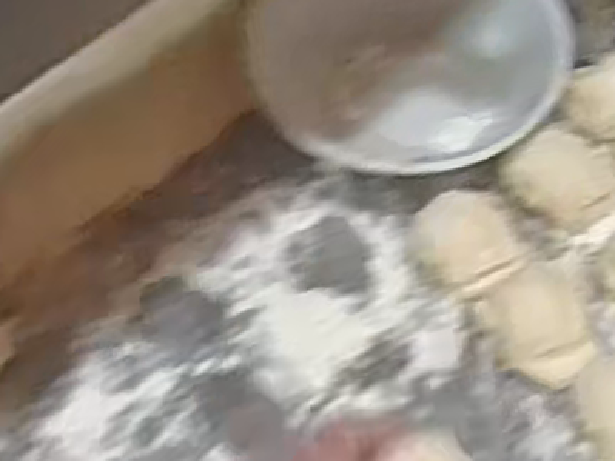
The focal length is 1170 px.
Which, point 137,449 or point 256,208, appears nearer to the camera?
point 137,449

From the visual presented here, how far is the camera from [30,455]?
56.9 cm

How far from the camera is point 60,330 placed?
602 millimetres

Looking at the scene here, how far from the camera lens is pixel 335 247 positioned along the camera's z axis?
24.11 inches

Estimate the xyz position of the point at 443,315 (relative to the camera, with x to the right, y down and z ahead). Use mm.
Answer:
(68, 43, 589)

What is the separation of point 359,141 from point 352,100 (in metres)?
0.022

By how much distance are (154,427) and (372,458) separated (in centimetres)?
15.5

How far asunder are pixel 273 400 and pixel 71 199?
0.153m

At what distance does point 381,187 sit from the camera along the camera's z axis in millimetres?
633

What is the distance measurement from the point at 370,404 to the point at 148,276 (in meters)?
0.134

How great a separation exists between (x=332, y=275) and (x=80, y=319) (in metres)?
0.126

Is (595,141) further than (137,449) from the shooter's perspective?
Yes

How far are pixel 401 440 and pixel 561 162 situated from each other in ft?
0.707

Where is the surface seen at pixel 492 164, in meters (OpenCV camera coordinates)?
(0.098, -0.035, 0.615)

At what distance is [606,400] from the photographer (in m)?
0.541

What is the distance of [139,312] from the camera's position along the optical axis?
60.4 centimetres

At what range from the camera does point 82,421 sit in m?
0.576

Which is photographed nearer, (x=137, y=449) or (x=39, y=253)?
(x=137, y=449)

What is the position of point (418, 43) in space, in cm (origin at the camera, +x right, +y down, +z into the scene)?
(6.1, -10.2, 63.9)

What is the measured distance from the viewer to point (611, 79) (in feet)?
2.070

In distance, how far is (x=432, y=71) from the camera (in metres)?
0.644
